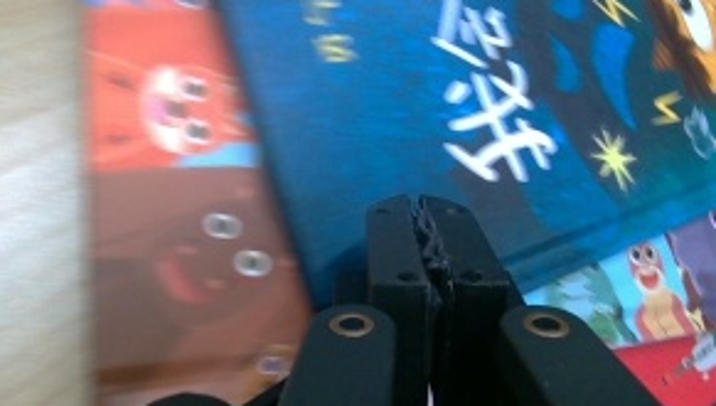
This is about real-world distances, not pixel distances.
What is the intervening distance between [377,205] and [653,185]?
0.389ft

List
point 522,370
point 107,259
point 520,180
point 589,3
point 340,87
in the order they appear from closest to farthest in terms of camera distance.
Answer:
1. point 522,370
2. point 107,259
3. point 340,87
4. point 520,180
5. point 589,3

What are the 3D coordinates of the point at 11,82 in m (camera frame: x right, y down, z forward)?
(-0.077, -0.027, 0.119)

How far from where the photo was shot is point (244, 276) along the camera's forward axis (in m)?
0.11

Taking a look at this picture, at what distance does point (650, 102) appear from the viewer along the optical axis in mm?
188

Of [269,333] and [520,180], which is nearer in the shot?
[269,333]

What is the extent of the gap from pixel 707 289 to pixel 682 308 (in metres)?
0.02

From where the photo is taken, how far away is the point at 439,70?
0.465 feet

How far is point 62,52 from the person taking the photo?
0.12 m

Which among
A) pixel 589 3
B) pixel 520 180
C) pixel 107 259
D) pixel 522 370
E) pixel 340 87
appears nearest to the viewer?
pixel 522 370

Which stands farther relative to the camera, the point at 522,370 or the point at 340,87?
the point at 340,87

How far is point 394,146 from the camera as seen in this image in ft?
0.40

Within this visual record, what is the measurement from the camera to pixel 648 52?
0.636 ft

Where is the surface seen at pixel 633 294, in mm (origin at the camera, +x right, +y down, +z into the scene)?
(87, 29, 167)

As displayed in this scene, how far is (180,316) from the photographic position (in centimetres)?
10.1

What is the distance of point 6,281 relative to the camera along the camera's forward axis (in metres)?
0.11

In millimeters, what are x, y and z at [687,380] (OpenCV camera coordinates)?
(111, 59, 174)

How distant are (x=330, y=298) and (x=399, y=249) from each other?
0.067 feet

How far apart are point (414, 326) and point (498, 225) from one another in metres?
0.07

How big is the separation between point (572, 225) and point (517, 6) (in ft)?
0.23

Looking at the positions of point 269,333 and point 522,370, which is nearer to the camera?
point 522,370

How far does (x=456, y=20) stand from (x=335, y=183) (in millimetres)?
72

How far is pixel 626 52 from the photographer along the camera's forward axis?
0.617 ft
